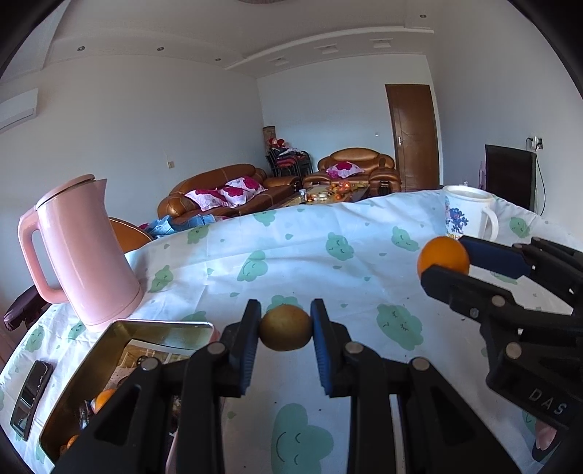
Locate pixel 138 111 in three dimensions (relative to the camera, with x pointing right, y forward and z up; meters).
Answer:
(-1.785, 1.874, 1.673)

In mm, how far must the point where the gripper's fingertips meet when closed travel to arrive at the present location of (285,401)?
87

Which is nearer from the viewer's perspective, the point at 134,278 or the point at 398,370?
the point at 398,370

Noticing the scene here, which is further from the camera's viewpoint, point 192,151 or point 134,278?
point 192,151

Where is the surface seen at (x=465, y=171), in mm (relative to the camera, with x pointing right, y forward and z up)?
(2610, 2283, 1129)

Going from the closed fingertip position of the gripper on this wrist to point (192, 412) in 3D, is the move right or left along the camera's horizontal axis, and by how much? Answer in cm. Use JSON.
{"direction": "left", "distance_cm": 2.6}

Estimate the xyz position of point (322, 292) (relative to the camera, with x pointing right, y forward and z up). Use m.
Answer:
(0.046, 0.272, -0.054)

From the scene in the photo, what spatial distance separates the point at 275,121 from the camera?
4.117m

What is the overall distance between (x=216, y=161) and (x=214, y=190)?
2.861ft

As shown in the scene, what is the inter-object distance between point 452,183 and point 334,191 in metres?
2.636

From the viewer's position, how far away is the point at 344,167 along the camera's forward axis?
3.252m

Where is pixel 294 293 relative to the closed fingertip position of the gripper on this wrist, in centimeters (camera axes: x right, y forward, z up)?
(1.2, 14.8, -2.1)

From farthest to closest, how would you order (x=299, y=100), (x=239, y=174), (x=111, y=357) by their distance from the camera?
(x=299, y=100) > (x=239, y=174) > (x=111, y=357)

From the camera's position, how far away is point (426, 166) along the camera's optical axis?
3368 millimetres

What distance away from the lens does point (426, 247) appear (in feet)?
0.372

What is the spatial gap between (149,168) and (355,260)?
9.047 feet

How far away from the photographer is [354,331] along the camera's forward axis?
204 mm

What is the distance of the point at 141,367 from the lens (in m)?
0.060

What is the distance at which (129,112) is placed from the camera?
1778mm

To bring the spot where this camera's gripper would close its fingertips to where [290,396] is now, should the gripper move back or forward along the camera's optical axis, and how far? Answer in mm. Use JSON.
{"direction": "forward", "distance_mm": 21}

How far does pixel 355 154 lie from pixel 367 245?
12.016 feet

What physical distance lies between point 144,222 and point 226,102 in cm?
253.0

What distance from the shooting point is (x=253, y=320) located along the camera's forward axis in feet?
0.324

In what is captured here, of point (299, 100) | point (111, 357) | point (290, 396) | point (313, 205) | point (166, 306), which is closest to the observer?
point (290, 396)

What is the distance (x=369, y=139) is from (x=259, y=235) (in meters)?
4.099

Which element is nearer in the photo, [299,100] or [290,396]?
[290,396]

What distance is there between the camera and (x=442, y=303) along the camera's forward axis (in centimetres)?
20.2
